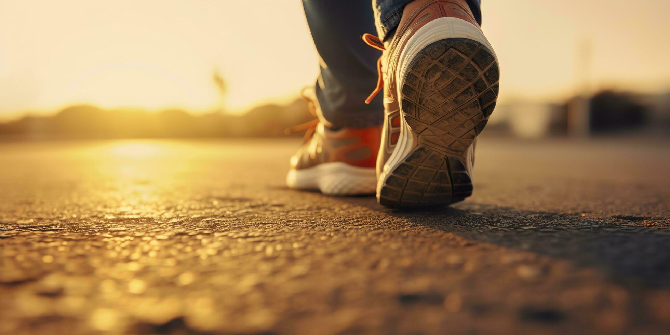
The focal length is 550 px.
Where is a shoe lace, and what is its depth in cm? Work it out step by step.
Location: (380, 78)
Endpoints: (371, 101), (373, 35)
Size in pixels = √((373 − 371)² + (101 − 35)²) = 66 px
Real size ≈ 8.3 cm
Depth = focal length × real size ÷ size in pixels = 550 × 8.3 ÷ 66 = 69.2 cm
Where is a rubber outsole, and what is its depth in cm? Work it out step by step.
Location: (441, 122)
Endpoints: (416, 206), (467, 39)
Size in pixels = √((467 − 416)² + (206 − 39)²) = 175 px
Real size ≈ 18.5 cm
Depth = focal length × real size ÷ size in pixels = 550 × 18.5 ÷ 175 = 58.1 cm
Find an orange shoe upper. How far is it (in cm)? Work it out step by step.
Location: (339, 147)
Endpoints: (291, 157), (378, 142)
Size in pixels = √((378 − 291)² + (157 − 142)²) = 88 px
Real size ≈ 13.8 cm
Depth = focal length × real size ÷ size in pixels = 550 × 13.8 ÷ 88 = 86.2 cm
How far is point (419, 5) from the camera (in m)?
0.600
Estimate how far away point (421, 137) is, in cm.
59.6
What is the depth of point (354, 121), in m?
0.841
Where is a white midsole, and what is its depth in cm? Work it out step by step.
Location: (403, 67)
Endpoints: (378, 197), (450, 17)
Size in pixels = √((450 − 378)² + (197 − 17)²) = 194 px
Real size ≈ 19.8 cm
Depth = focal length × real size ÷ size in pixels = 550 × 19.8 ÷ 194 = 56.1 cm
